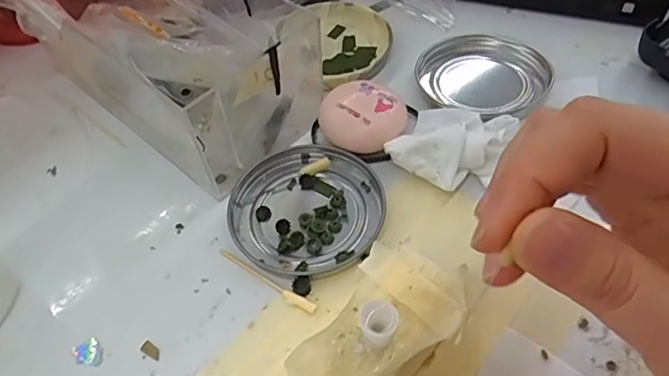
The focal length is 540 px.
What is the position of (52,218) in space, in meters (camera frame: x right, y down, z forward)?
(-0.154, 0.017, 0.294)

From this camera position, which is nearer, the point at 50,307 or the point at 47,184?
the point at 50,307

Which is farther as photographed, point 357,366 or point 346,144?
point 346,144

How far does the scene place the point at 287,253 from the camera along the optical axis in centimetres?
27.0

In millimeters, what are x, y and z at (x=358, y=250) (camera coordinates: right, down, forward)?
(12, 31, 267)

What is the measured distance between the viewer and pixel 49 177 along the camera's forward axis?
0.312 metres

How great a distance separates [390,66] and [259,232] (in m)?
0.150

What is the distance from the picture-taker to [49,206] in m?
0.299

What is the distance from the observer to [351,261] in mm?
264

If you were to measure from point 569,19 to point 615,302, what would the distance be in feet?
0.962

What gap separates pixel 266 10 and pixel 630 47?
247 millimetres

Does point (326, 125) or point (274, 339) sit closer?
point (274, 339)

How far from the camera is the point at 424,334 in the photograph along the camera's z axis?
20.7cm

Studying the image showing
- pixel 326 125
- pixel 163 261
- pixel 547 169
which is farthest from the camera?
pixel 326 125

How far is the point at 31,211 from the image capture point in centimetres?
29.7

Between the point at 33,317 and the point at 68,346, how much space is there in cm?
2.5

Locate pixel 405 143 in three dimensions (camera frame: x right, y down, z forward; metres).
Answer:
(0.037, -0.024, 0.283)

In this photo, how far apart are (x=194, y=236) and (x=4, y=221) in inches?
4.20

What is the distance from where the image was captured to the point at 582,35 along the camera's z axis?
1.179 ft

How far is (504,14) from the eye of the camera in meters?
0.379

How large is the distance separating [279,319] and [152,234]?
0.281 ft

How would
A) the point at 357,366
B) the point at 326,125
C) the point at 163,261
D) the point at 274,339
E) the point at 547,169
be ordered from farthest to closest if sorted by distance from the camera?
1. the point at 326,125
2. the point at 163,261
3. the point at 274,339
4. the point at 357,366
5. the point at 547,169

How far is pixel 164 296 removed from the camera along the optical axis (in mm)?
260
